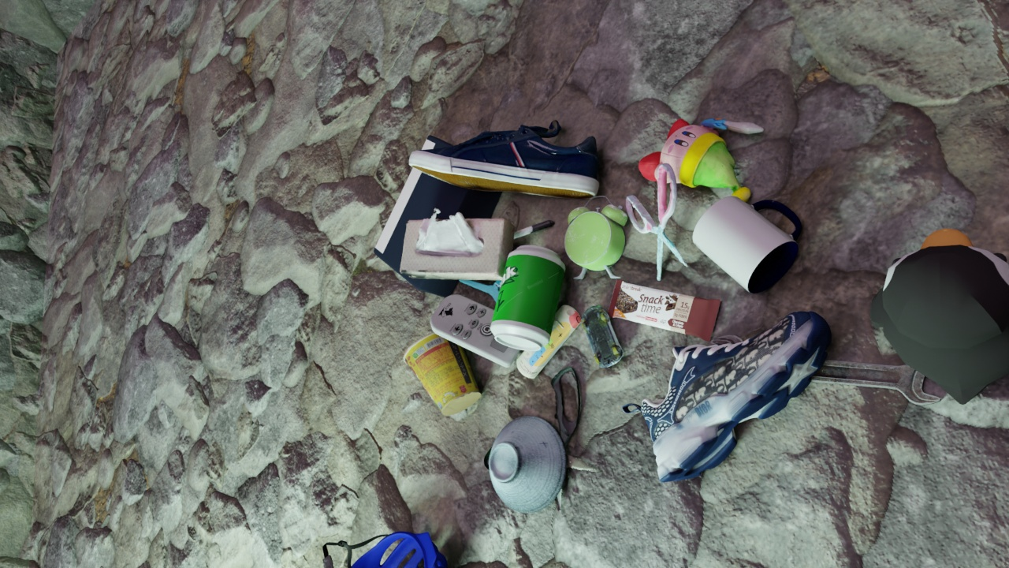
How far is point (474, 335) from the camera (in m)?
1.10
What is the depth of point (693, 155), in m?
0.90
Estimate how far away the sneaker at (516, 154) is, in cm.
109.7
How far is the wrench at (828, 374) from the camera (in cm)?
83.4
